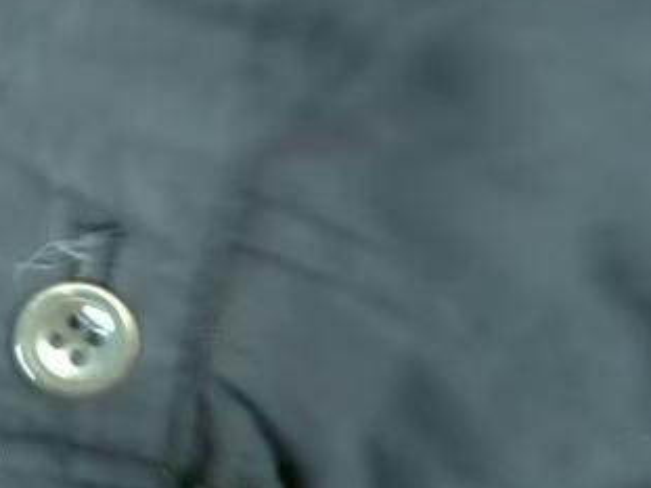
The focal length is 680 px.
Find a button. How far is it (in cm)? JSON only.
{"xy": [78, 338], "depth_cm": 9.3}
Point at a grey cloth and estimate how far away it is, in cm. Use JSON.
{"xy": [505, 158], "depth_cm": 11.0}
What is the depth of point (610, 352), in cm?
11.8
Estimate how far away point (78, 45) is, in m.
0.091
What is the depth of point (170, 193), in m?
0.096
